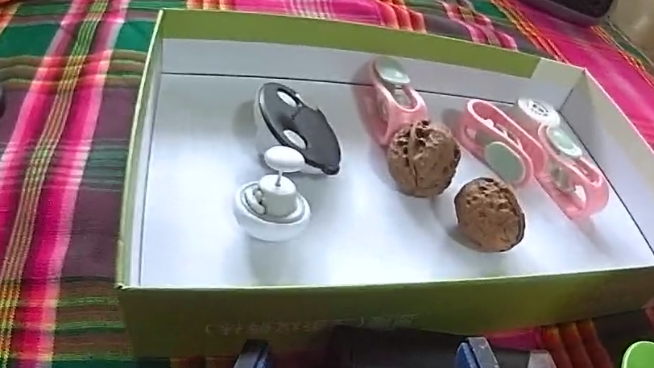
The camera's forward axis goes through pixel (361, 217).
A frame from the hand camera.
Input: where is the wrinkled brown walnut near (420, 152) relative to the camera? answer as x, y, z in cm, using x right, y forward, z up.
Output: (2.2, 18.9, 2.8)
